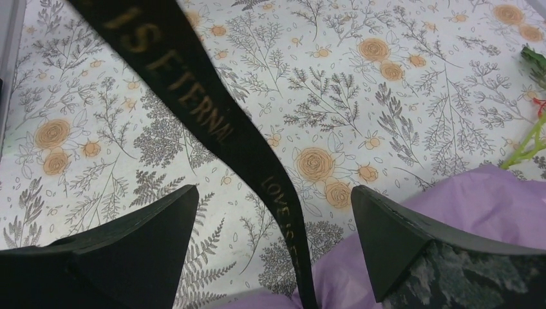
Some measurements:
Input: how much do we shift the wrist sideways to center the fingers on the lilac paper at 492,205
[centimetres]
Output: 16 cm to the right
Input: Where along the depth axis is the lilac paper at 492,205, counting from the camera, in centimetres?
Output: 21 cm
